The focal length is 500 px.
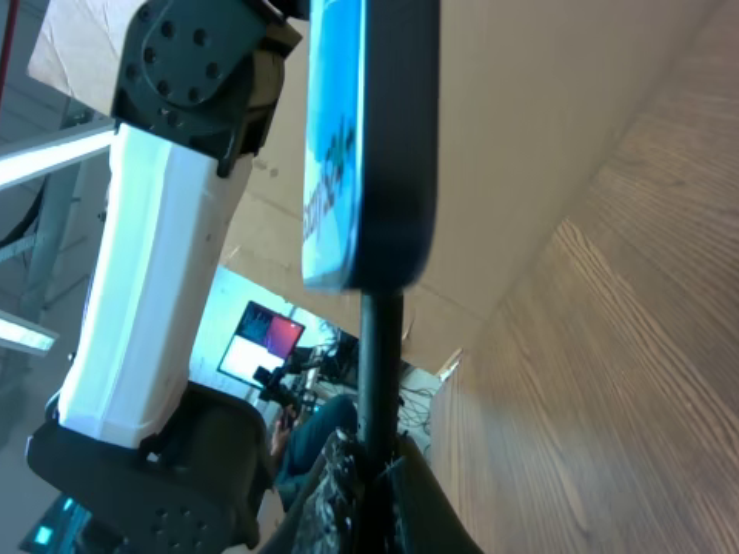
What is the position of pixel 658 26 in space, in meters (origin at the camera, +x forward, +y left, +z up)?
(0.661, -0.396, 0.343)

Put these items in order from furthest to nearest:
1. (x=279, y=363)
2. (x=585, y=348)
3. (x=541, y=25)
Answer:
(x=279, y=363) > (x=541, y=25) > (x=585, y=348)

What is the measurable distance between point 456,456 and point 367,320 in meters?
0.71

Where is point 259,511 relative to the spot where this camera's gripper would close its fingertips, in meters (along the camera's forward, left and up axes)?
(0.233, 0.075, -0.119)

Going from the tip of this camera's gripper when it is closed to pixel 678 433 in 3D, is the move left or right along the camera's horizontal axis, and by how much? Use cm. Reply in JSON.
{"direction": "right", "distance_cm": 24.4}

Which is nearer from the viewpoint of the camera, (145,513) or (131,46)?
(131,46)

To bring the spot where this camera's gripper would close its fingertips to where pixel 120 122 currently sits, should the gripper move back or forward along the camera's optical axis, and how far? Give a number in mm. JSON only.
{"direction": "forward", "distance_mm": 140}

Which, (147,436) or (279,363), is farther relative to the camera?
(279,363)

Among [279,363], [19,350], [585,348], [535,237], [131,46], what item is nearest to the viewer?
[131,46]

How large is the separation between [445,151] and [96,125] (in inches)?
134.89

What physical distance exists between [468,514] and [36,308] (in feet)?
13.99

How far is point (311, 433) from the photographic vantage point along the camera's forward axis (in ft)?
7.43

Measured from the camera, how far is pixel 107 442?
0.29 meters

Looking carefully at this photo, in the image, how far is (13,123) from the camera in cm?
335.3

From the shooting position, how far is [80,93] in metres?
0.78

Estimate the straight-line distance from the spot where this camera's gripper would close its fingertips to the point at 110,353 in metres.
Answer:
0.23

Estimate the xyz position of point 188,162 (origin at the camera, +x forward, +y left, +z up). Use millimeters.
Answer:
(239, 86, 55)

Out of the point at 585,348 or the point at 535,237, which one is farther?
the point at 535,237

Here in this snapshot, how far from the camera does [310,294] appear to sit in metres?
0.90

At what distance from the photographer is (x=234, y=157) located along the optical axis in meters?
0.24

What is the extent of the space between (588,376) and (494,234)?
33.6cm

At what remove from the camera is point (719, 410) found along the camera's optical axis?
1.189ft

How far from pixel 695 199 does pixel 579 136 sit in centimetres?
26.5

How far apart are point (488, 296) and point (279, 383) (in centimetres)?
245.9

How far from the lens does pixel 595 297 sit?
591 mm

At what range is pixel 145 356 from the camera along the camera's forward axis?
0.28 m

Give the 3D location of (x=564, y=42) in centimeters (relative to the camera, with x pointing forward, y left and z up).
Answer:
(68.3, -27.3, 32.9)
